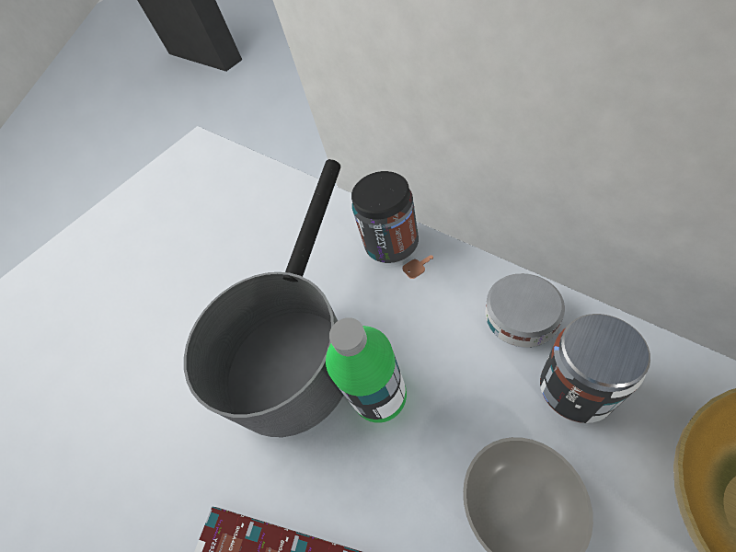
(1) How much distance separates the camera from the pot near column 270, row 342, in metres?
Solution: 0.530
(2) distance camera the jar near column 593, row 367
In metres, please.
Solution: 0.333
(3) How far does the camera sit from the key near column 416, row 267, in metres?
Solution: 0.553
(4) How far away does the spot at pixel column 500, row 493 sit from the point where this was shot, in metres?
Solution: 0.385
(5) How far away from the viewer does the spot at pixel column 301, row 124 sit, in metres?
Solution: 1.867
